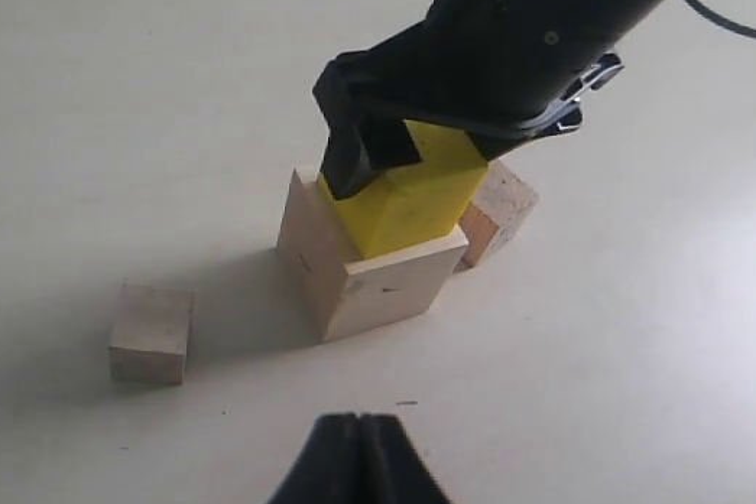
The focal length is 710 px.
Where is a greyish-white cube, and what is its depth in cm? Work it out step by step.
Location: (149, 340)
Opposite edges: (144, 381), (156, 289)
Apparent size = sqrt((156 - 144)^2 + (381 - 289)^2) = 93 px
True size ≈ 5.2 cm
Distance = focal length * true size / apparent size = 710 * 5.2 / 93 = 39.7 cm
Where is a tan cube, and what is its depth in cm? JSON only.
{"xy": [354, 295], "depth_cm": 40.2}
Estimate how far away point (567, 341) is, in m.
0.487
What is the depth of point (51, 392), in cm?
38.9
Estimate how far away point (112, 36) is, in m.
0.550
